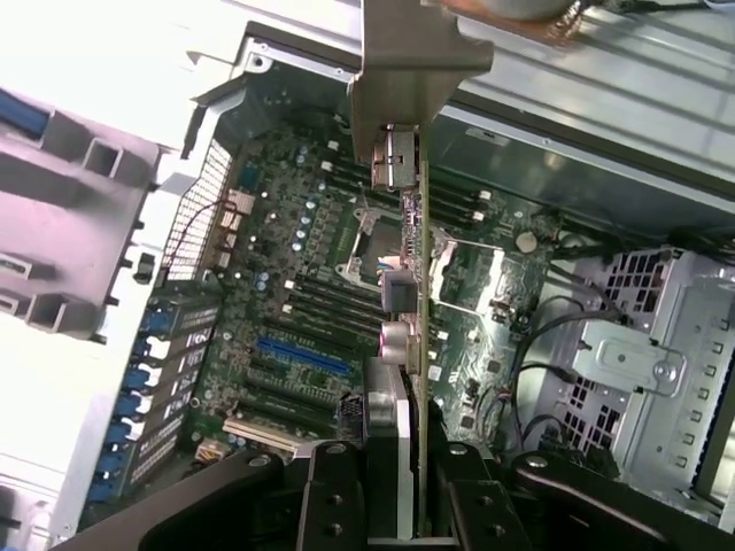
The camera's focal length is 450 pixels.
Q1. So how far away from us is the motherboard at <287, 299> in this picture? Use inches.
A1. ~16.7 inches

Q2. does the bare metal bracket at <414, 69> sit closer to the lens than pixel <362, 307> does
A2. yes

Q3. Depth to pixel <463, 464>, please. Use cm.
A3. ~10.3 centimetres

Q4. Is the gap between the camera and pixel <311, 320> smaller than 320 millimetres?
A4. no

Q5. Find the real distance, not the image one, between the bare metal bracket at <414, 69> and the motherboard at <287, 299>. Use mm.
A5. ~352 millimetres

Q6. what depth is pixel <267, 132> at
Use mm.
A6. ~409 millimetres

